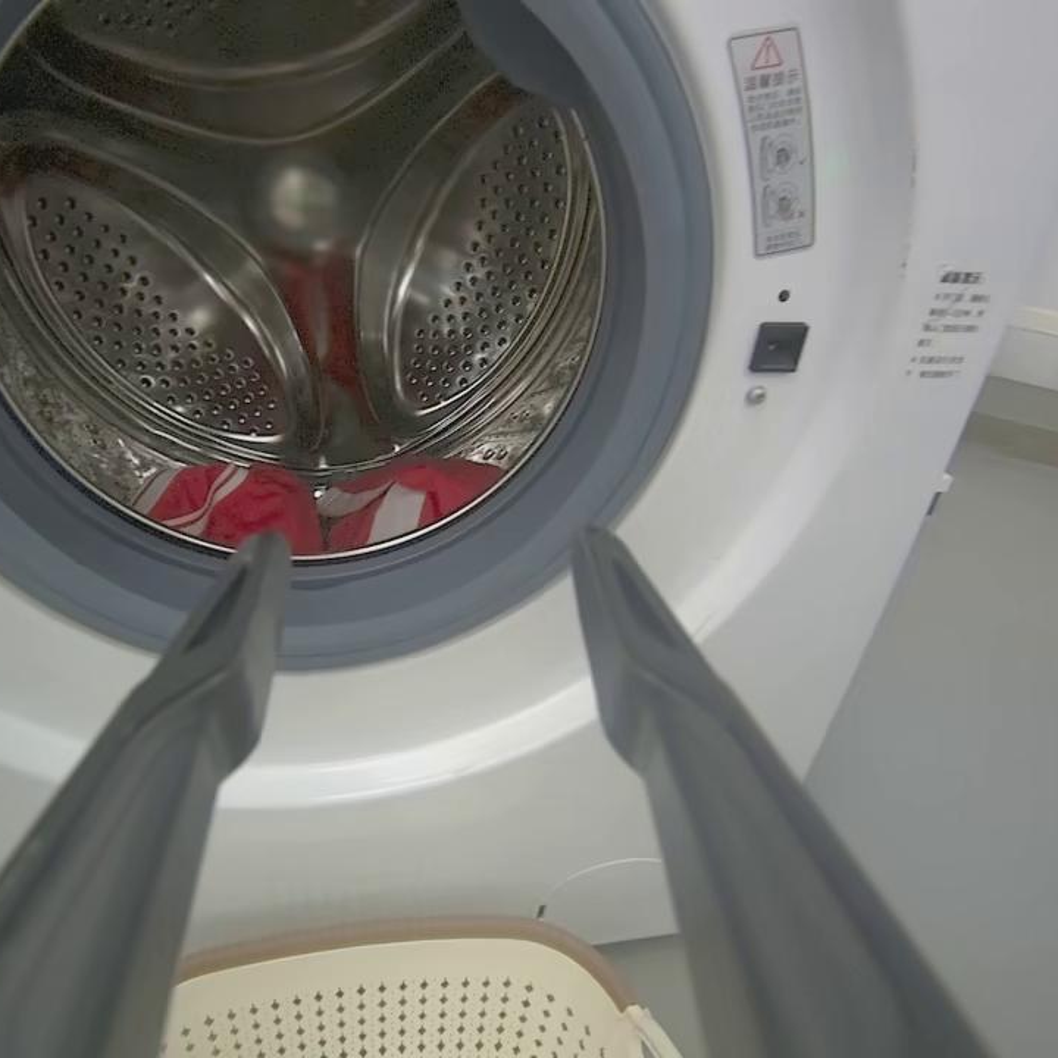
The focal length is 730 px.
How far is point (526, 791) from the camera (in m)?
0.427
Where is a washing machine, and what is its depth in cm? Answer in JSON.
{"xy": [55, 259], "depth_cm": 63.0}
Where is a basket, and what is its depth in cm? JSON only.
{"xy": [453, 986], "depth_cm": 44.3}
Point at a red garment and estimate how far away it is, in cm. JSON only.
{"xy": [218, 501], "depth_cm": 54.9}
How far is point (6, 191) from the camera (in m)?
0.596
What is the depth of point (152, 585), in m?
0.361
